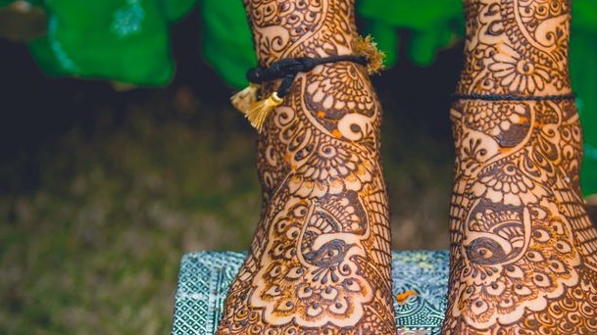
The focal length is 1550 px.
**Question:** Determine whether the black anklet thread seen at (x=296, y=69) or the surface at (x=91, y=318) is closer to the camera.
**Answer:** The nearer one is the black anklet thread seen at (x=296, y=69).

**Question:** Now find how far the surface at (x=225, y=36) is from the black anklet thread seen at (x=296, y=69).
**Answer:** They're about 22.6 cm apart.

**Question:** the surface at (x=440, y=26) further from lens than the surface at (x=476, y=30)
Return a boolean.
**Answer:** True

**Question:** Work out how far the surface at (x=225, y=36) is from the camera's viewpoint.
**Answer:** That's 104.1 cm.

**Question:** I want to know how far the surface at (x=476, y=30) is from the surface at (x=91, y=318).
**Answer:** The distance is about 37.0 cm.

